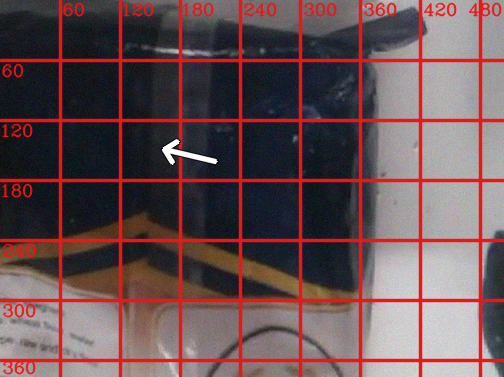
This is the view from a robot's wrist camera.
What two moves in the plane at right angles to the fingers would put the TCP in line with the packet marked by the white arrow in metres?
0.011 meters to the left, 0.026 meters up
